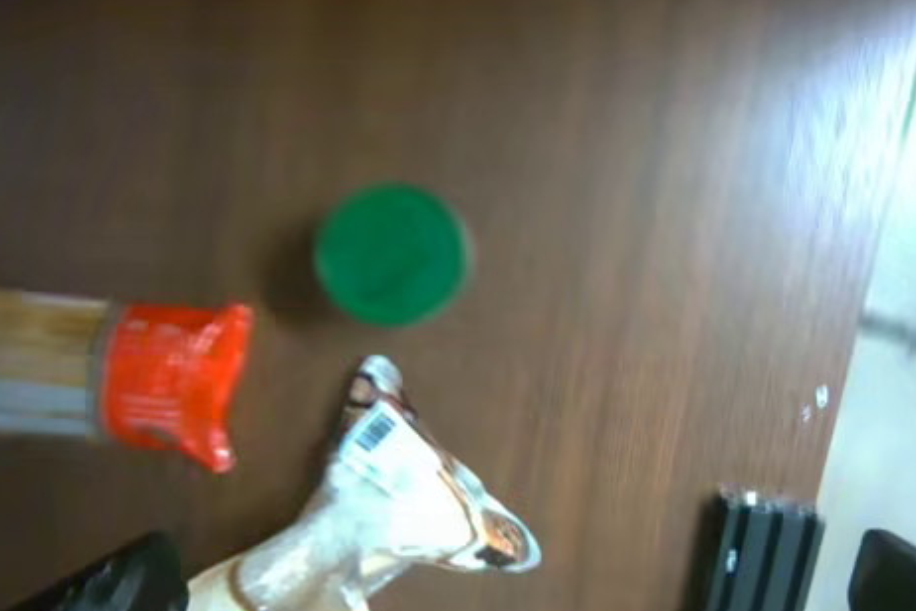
The z-distance from the camera to the green-lidded jar near 391,243 is 29 centimetres.
The width of the green-lidded jar near 391,243 is 7 centimetres.
